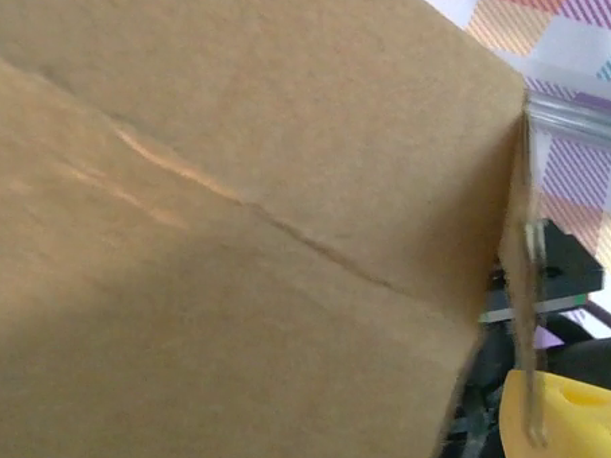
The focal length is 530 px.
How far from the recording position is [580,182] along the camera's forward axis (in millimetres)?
724

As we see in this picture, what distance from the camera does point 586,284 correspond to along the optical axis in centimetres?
17.5

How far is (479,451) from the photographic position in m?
0.208

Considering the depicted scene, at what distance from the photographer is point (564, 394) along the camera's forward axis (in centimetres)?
8.2

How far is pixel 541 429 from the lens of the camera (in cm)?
7.9

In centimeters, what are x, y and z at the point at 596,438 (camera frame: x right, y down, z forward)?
(3.7, 2.6, 6.7)

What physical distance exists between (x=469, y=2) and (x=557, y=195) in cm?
29.5

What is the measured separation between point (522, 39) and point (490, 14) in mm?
57

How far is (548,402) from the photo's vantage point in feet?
0.255

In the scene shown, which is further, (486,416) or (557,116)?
(557,116)

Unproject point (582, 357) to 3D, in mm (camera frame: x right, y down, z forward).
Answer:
(121, 56, 230)

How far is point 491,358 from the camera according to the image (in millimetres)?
202

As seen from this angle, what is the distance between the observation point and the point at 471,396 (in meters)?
0.201

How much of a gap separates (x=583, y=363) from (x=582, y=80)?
1.854 feet

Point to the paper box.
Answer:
(166, 212)

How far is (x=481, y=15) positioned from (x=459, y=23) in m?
0.032
